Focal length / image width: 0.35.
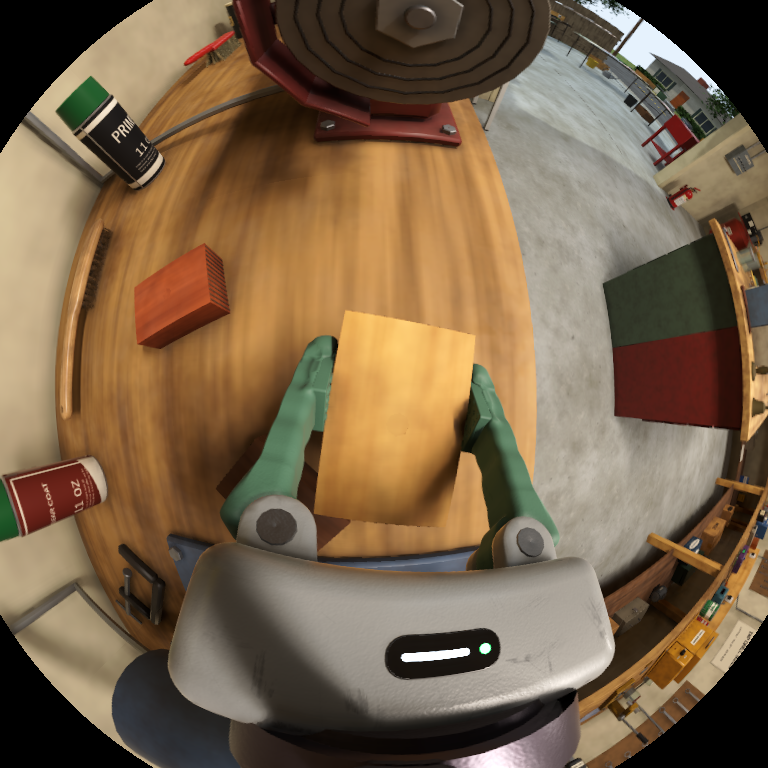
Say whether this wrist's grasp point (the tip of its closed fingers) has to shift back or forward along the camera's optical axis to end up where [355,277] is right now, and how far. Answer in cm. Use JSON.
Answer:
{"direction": "forward", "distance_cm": 7.9}

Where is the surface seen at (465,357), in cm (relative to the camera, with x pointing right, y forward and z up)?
(3.7, 11.7, 1.2)

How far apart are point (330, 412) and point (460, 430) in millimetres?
57

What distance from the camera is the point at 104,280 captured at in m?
0.196

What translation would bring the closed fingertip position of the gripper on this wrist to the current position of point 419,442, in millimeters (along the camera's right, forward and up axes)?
(8, -23, -29)

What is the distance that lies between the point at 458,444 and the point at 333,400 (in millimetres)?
57

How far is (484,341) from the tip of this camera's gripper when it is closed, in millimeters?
120

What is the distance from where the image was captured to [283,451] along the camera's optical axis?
0.235 ft

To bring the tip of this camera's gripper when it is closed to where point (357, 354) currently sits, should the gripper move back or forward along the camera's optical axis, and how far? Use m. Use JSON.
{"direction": "back", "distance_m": 0.023}

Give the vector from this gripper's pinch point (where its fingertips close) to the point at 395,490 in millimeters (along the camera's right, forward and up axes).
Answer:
(-2, -26, -50)

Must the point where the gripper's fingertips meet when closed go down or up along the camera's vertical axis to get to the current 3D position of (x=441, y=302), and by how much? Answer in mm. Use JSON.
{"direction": "up", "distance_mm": 65}

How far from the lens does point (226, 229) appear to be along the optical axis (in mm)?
208

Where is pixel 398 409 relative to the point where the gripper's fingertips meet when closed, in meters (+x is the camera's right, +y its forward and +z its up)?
(-0.001, -0.023, -0.015)

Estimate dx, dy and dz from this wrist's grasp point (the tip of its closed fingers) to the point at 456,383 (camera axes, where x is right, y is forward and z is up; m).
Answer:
(0.024, -0.020, -0.004)

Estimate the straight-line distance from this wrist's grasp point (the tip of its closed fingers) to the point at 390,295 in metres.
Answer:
0.106

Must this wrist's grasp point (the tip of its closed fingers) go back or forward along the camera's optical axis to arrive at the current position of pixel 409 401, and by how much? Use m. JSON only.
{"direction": "back", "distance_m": 0.022}

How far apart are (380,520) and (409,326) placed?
8.6 centimetres

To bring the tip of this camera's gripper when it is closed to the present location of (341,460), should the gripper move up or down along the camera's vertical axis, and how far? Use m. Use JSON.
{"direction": "down", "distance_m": 0.036}

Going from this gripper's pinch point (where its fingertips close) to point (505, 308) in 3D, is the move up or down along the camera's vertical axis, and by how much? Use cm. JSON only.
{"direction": "up", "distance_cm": 6.5}

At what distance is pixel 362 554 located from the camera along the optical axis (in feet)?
0.689
